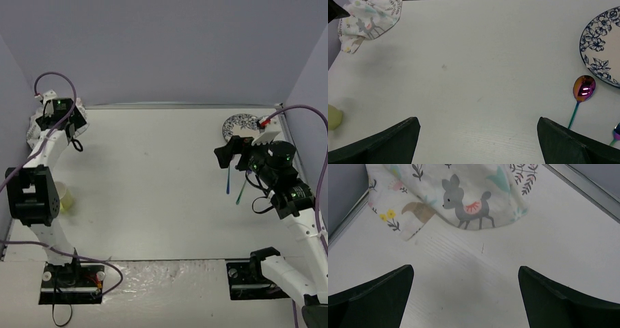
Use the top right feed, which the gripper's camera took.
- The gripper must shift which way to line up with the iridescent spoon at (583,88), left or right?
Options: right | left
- right
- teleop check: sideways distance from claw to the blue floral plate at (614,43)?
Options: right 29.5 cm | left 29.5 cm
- right 29.5 cm
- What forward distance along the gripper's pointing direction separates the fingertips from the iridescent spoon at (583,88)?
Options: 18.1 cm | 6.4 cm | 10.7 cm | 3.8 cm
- 18.1 cm
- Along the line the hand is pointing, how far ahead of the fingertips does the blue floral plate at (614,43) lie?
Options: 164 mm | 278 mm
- 278 mm
